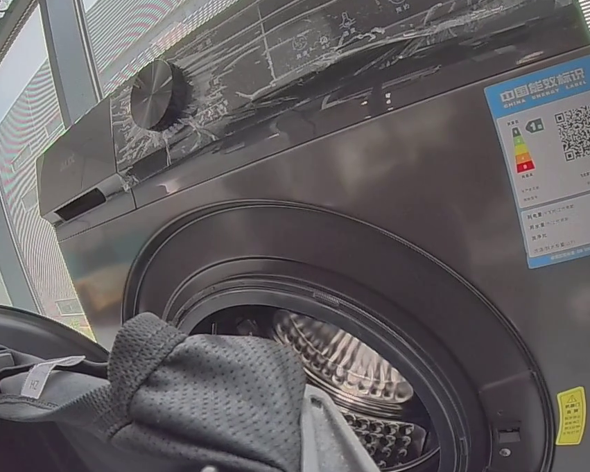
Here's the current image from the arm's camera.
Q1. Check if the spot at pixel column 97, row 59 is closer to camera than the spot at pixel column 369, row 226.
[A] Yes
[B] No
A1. B

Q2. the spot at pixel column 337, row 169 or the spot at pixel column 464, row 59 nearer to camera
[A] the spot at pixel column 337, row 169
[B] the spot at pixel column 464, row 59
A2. B

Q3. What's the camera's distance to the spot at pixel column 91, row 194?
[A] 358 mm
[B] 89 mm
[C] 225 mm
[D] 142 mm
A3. A

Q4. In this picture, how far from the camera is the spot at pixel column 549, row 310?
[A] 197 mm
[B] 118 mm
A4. A

